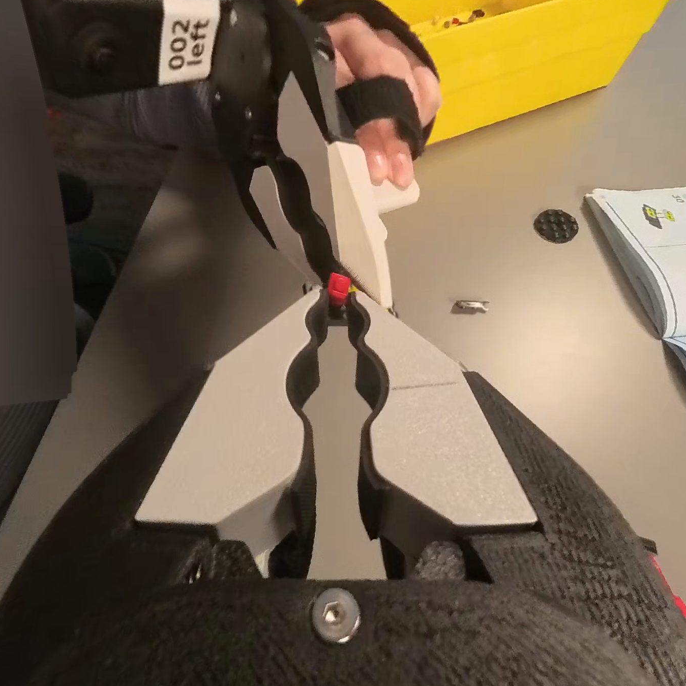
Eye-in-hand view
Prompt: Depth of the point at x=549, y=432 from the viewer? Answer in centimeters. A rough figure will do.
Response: Looks like 25 cm.

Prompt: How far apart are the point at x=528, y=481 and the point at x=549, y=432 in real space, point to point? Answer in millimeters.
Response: Straight line: 204 mm.

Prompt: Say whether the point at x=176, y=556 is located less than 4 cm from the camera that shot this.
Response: no

